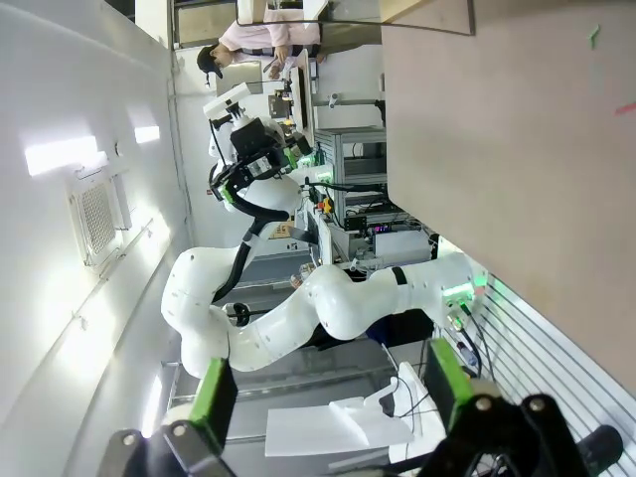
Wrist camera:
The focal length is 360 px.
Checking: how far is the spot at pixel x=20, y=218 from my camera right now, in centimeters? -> 156.0 centimeters
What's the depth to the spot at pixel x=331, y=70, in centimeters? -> 328.3 centimeters
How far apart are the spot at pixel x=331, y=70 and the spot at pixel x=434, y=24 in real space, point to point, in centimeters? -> 304.2 centimeters
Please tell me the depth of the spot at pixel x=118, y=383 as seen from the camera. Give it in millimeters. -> 2611 millimeters
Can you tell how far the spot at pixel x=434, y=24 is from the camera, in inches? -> 21.9 inches
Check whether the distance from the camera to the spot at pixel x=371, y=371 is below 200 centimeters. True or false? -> False
